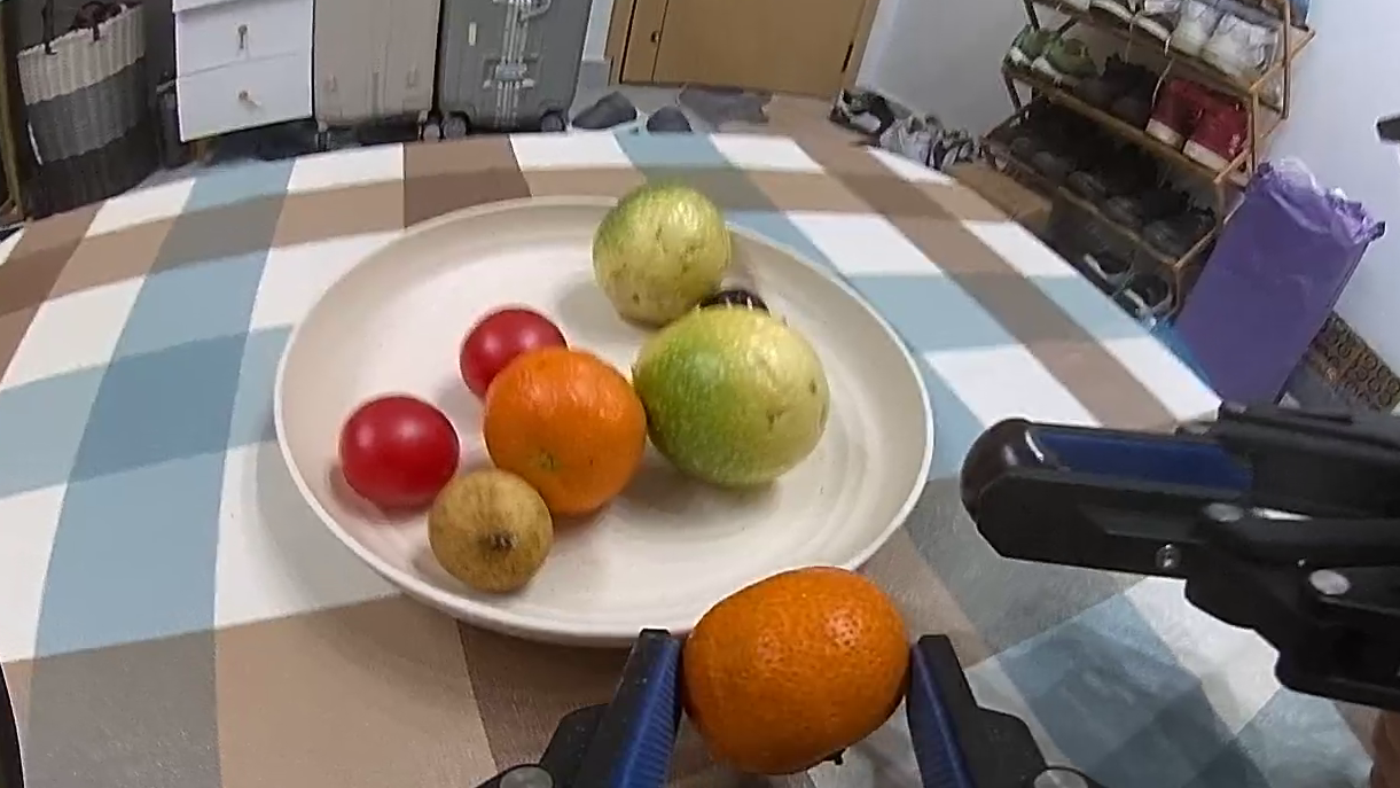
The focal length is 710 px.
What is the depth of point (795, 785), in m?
0.171
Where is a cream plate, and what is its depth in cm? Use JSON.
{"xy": [675, 543], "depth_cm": 21.4}
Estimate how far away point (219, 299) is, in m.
0.235
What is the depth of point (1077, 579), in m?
0.256
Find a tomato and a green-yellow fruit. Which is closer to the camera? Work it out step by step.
Tomato: pixel (401, 450), depth ≈ 17.9 cm
Green-yellow fruit: pixel (733, 392), depth ≈ 20.3 cm
Depths: 17.9 < 20.3
Closer to the camera: tomato
